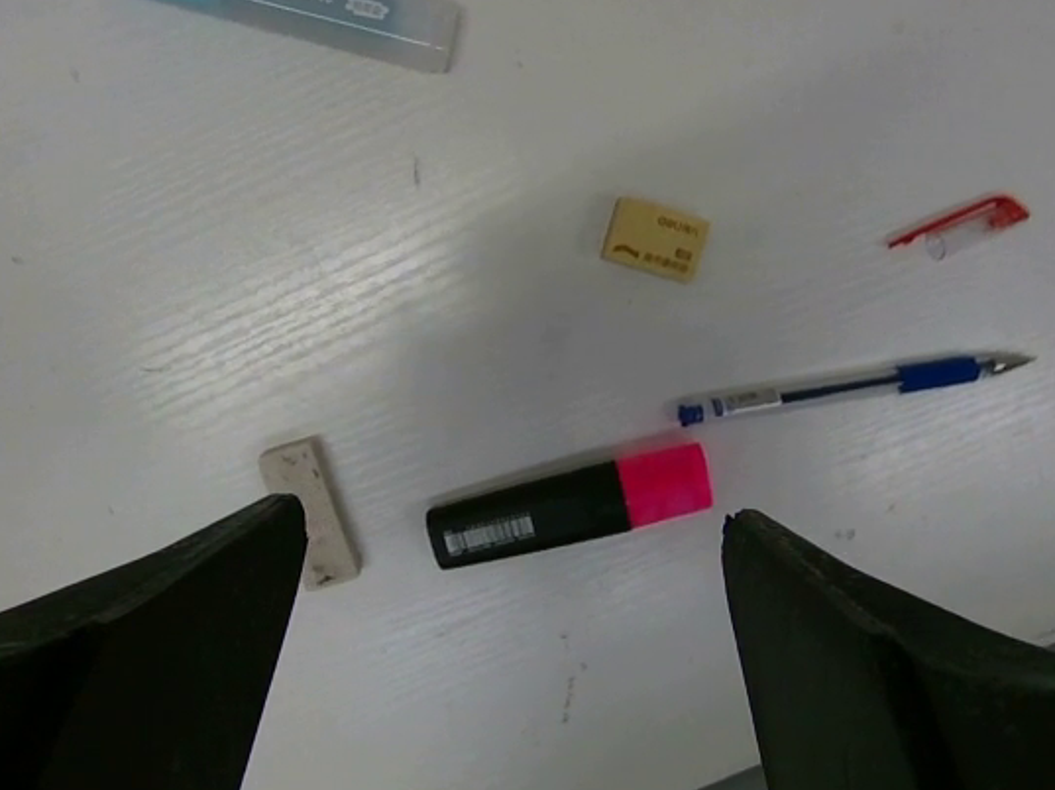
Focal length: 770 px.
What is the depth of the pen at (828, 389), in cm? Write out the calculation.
Actual size ≈ 14.0 cm
Edges: (679, 412), (1033, 359)
Apparent size = √((1033 − 679)² + (412 − 359)²) = 358 px
Distance = focal length × actual size ÷ apparent size = 770 × 14.0 ÷ 358 = 30.1 cm
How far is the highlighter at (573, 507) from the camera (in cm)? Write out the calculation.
Actual size ≈ 10.5 cm
Edges: (431, 543), (707, 474)
Apparent size = √((707 − 431)² + (543 − 474)²) = 284 px
Distance = focal length × actual size ÷ apparent size = 770 × 10.5 ÷ 284 = 28.5 cm
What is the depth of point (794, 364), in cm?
28.9
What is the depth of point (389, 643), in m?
0.302
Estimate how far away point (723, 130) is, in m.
0.270
